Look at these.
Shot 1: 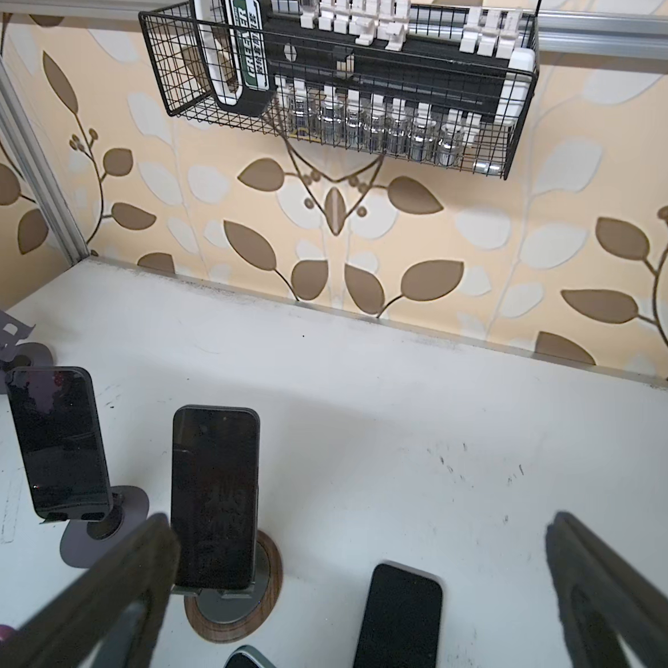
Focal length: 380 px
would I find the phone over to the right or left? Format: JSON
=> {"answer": "left"}
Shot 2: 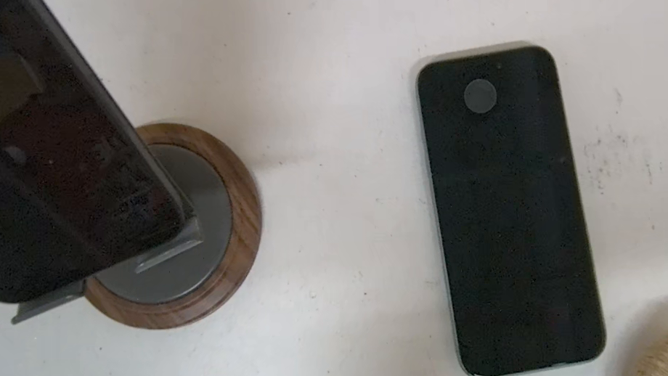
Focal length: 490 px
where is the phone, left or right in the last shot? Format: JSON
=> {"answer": "right"}
